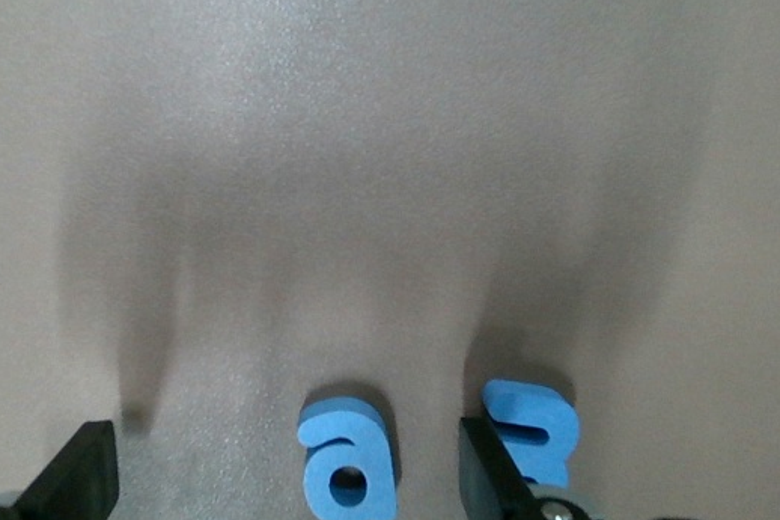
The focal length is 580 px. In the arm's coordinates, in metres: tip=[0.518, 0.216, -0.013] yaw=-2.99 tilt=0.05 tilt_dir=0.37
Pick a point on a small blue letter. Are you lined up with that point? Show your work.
Small blue letter: at (348, 471)
Going straight down, the gripper lands at: (288, 425)
Error right in the picture ≈ 0.017 m
Error up in the picture ≈ -0.009 m
Picture right, in the arm's axes = (cos(yaw), sin(yaw)) = (cos(-2.99), sin(-2.99)) = (-0.989, -0.151)
Picture up, in the arm's axes = (-sin(yaw), cos(yaw)) = (0.151, -0.989)
Move = error right * picture right + error up * picture up = 0.017 * (-0.989, -0.151) + (-0.009) * (0.151, -0.989) = (-0.018, 0.006) m
New position = tip + move = (0.518, 0.216) + (-0.018, 0.006) = (0.500, 0.222) m
Length of the move = sqrt((-0.018)^2 + 0.006^2) = 0.019 m
Lined up (within 0.02 m)? 0.019 < 0.02, so yes
